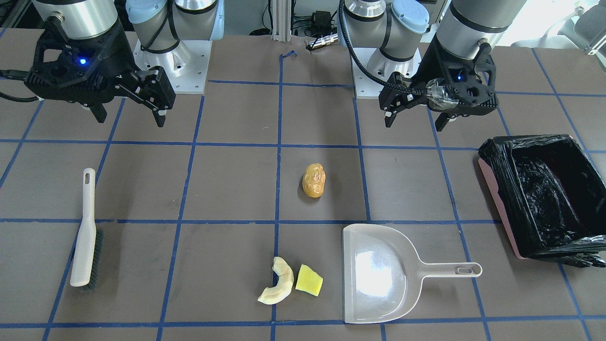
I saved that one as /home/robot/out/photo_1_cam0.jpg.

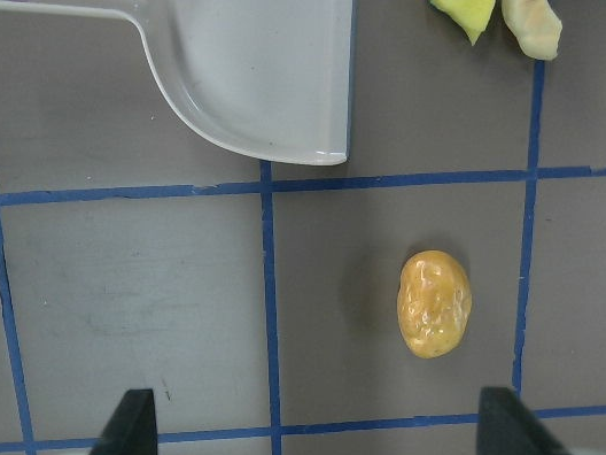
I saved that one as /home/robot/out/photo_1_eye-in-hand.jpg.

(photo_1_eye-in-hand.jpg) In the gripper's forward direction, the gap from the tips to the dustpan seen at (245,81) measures 0.326m.
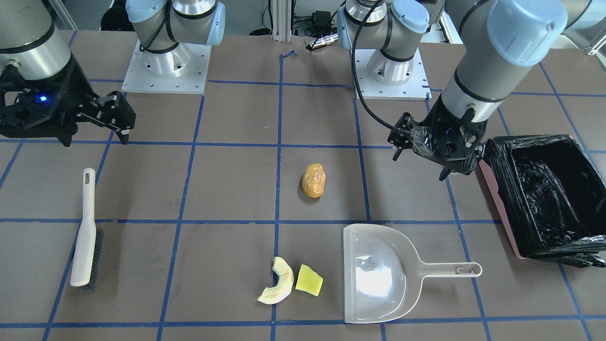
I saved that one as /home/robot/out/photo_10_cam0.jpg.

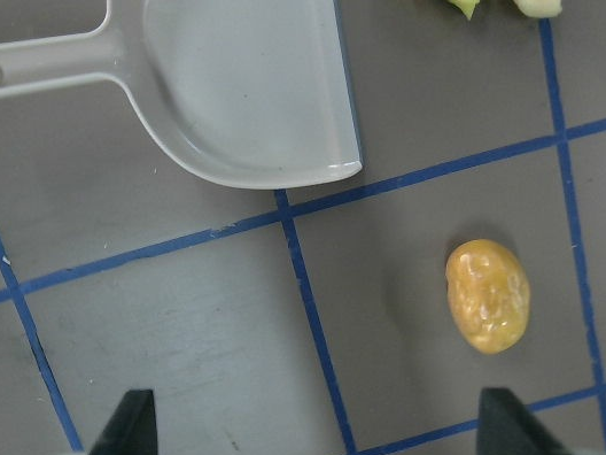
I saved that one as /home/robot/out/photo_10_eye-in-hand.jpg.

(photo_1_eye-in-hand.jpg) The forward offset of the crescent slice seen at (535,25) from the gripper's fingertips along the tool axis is 0.322m.
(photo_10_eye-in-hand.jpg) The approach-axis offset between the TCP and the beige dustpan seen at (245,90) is 0.301m.
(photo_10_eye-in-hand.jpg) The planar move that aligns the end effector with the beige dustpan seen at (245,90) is 0.045m left and 0.125m up.
